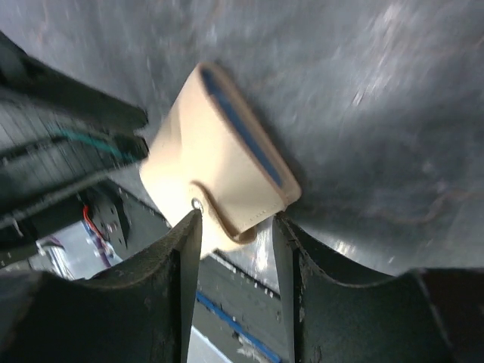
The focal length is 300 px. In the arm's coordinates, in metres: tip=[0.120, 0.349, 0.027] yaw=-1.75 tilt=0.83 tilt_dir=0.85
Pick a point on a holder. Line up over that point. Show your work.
Holder: pixel (218, 171)
Spot straight below the gripper: (238, 216)
Error right in the image ≈ -0.009 m
Error up in the image ≈ 0.024 m
Image right, in the arm's axes = (cos(yaw), sin(yaw)) = (cos(-1.75), sin(-1.75)) = (-0.178, -0.984)
Image up, in the arm's axes = (-sin(yaw), cos(yaw)) = (0.984, -0.178)
Move = error right * image right + error up * image up = -0.009 * (-0.178, -0.984) + 0.024 * (0.984, -0.178) = (0.025, 0.005) m
New position = tip + move = (0.120, 0.349) + (0.025, 0.005) = (0.145, 0.354) m
Distance to move = sqrt(0.025^2 + 0.005^2) = 0.025 m
Lined up before moving (within 0.02 m)? 0.025 >= 0.02, so no
